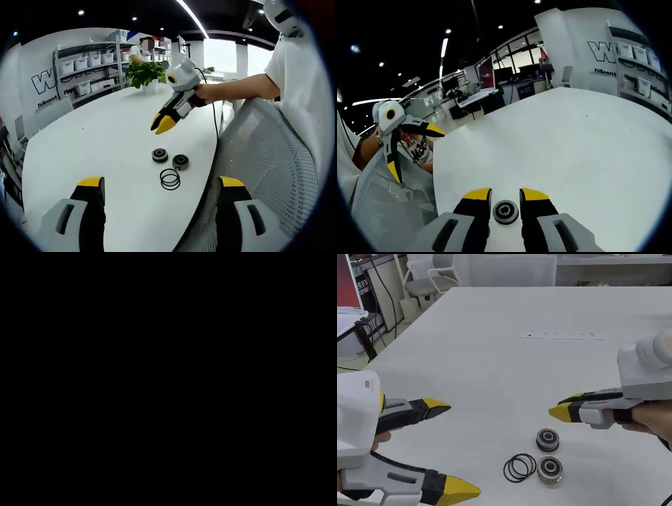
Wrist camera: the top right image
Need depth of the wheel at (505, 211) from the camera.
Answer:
5.7 in
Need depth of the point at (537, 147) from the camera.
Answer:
11.6 in
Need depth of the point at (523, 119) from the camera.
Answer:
18.5 in
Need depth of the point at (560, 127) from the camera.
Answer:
13.8 in
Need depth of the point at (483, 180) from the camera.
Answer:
9.3 in
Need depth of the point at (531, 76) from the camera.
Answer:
92.6 in
